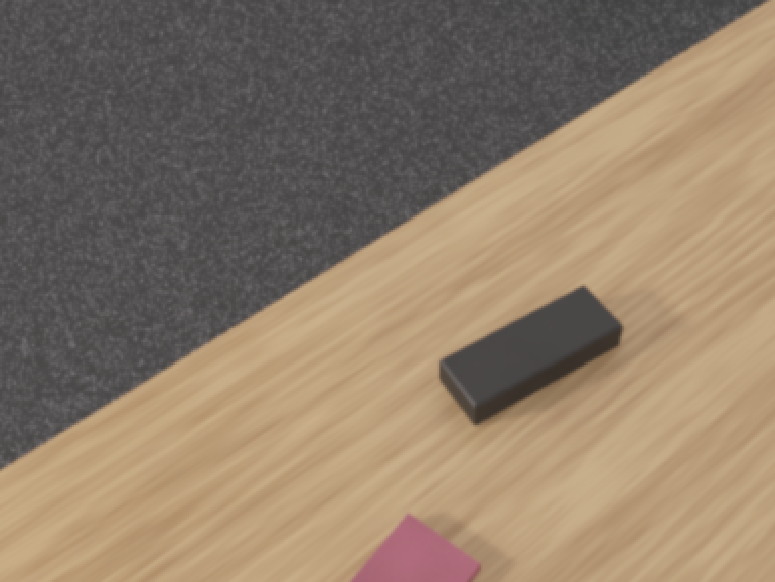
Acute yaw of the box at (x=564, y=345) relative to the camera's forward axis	65°
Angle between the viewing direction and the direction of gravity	40°
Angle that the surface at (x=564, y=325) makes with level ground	0°
